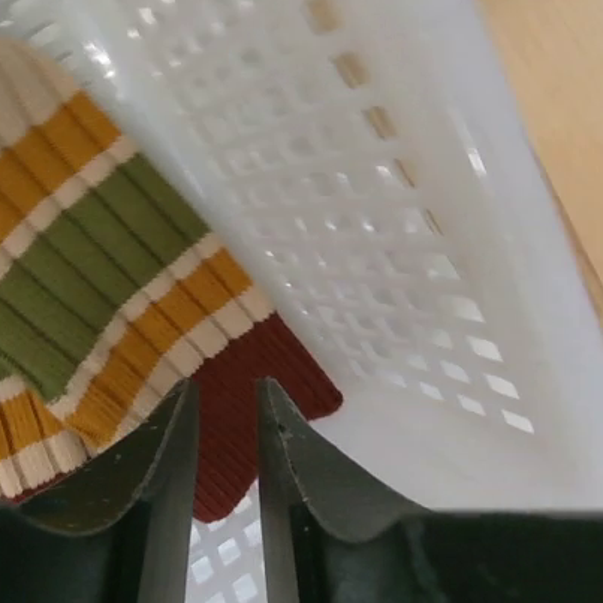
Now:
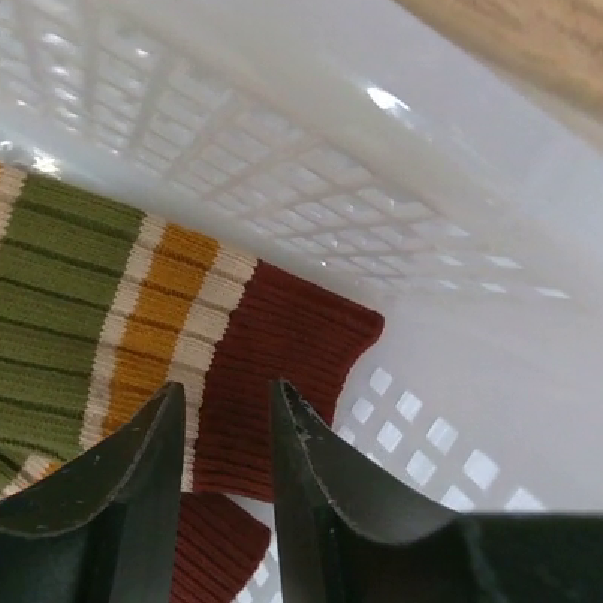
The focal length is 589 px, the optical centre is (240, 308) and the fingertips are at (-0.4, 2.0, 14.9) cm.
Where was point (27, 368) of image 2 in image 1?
[55, 303]
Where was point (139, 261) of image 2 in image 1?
[186, 263]
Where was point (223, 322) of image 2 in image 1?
[221, 344]
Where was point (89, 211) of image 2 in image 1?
[169, 204]
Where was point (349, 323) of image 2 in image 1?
[317, 392]
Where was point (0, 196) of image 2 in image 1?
[109, 155]
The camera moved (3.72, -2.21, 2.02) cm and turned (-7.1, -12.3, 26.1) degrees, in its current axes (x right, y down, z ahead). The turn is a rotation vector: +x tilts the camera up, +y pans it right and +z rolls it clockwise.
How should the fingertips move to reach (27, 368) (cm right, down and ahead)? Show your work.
Same point in image 1: (55, 303)
Lens distortion: small
Without the rotation = (55, 303) rotated by (7.1, 12.3, -26.1) degrees = (183, 285)
Disparity in x = 183 - 27 = 156 px
Pixels from centre = 183 - 240 = -57 px
Depth = (focal length * move right - pixels from centre * move ahead) / disparity = (589 * 3.72 - (-57) * 2.02) / 156 = (2191.08 - (-115.14)) / 156 = 2306.22 / 156 = 14.8 cm
Right of the camera = (x - centre x) * depth / focal length = (27 - 240) * 14.8 / 589 = -5.4 cm
Down from the camera = (y - centre y) * depth / focal length = (368 - 308) * 14.8 / 589 = 1.5 cm
Offset = (right, down, depth) - fingertips = (-5.4, 1.5, 14.8) - (-0.4, 2.0, 14.9) = (-5.0, -0.5, -0.1) cm
Between the fingers? maybe
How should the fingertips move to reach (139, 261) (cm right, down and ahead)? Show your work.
Same point in image 1: (186, 263)
Lens distortion: small
Without the rotation = (186, 263) rotated by (7.1, 12.3, -26.1) degrees = (278, 191)
Disparity in x = 278 - 139 = 139 px
Pixels from centre = 278 - 240 = 38 px
Depth = (focal length * move right - pixels from centre * move ahead) / disparity = (589 * 3.72 - 38 * 2.02) / 139 = (2191.08 - 76.76) / 139 = 2114.32 / 139 = 15.2 cm
Right of the camera = (x - centre x) * depth / focal length = (139 - 240) * 15.2 / 589 = -2.6 cm
Down from the camera = (y - centre y) * depth / focal length = (261 - 308) * 15.2 / 589 = -1.2 cm
Offset = (right, down, depth) - fingertips = (-2.6, -1.2, 15.2) - (-0.4, 2.0, 14.9) = (-2.2, -3.2, 0.3) cm
Between the fingers? no
